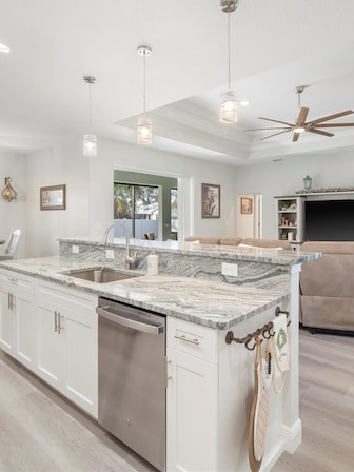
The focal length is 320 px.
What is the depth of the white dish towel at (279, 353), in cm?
156.0
